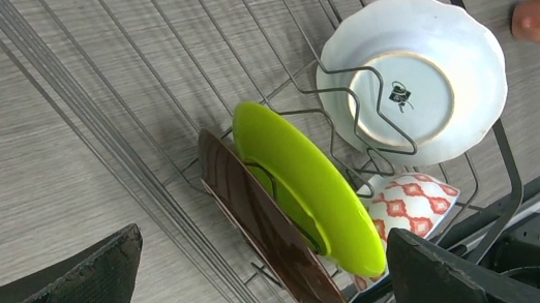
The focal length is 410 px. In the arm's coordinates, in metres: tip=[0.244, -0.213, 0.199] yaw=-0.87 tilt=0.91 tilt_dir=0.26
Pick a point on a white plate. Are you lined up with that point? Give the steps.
White plate: at (438, 60)
Going straight down, the gripper lands at: (154, 192)
Gap right in the picture: about 0.173 m
Gap up in the picture: about 0.095 m
Picture right, in the arm's axes = (cos(yaw), sin(yaw)) = (cos(-0.87), sin(-0.87)) = (0.645, -0.764)
Picture up, in the arm's axes = (-sin(yaw), cos(yaw)) = (0.764, 0.645)
Move = gap right * picture right + gap up * picture up = 0.173 * (0.645, -0.764) + 0.095 * (0.764, 0.645) = (0.184, -0.071) m
Goal = tip + move = (0.244, -0.213) + (0.184, -0.071) = (0.428, -0.284) m
Length of the move = sqrt(0.184^2 + (-0.071)^2) = 0.197 m
Lined up (within 0.02 m)? 0.197 >= 0.02, so no
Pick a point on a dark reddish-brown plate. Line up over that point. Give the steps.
Dark reddish-brown plate: at (245, 202)
Going straight down, the gripper lands at: (154, 192)
Gap right in the picture: about 0.024 m
Gap up in the picture: about 0.003 m
Picture right, in the arm's axes = (cos(yaw), sin(yaw)) = (cos(-0.87), sin(-0.87)) = (0.645, -0.764)
Picture up, in the arm's axes = (-sin(yaw), cos(yaw)) = (0.764, 0.645)
Move = gap right * picture right + gap up * picture up = 0.024 * (0.645, -0.764) + 0.003 * (0.764, 0.645) = (0.018, -0.016) m
Goal = tip + move = (0.244, -0.213) + (0.018, -0.016) = (0.262, -0.229) m
Length of the move = sqrt(0.018^2 + (-0.016)^2) = 0.024 m
Lined up before moving (within 0.02 m)? 0.024 >= 0.02, so no
